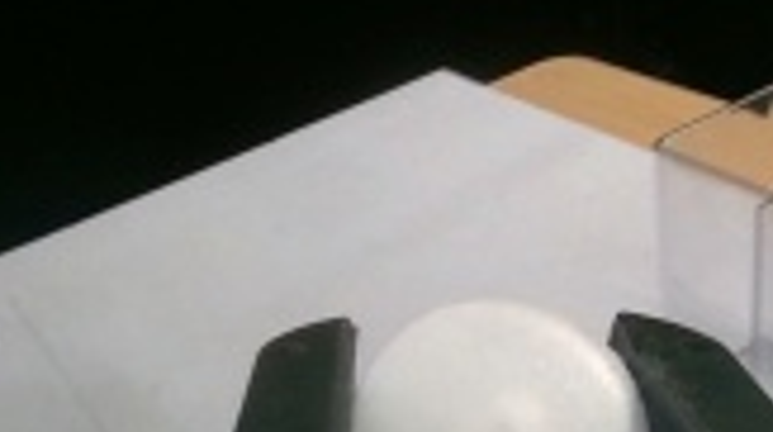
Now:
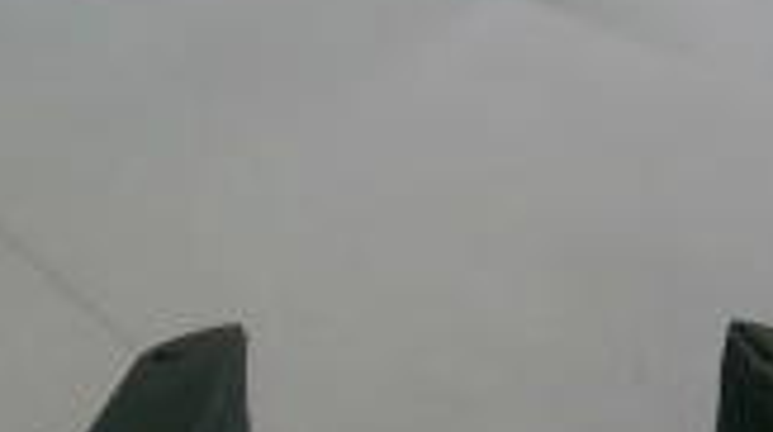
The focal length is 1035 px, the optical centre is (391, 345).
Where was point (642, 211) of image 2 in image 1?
out of view
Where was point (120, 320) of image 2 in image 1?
out of view
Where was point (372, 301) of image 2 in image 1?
out of view
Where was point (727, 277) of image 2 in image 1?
out of view
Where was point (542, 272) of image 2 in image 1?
out of view
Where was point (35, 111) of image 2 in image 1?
out of view
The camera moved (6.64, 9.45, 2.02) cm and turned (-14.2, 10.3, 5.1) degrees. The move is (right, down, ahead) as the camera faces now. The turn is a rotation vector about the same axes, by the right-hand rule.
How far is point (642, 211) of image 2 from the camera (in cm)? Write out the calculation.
Match in image 1: out of view, so can't triangulate
Depth ~ 22.3 cm
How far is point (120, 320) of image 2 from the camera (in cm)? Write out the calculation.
Match in image 1: out of view, so can't triangulate
Depth ~ 22.1 cm
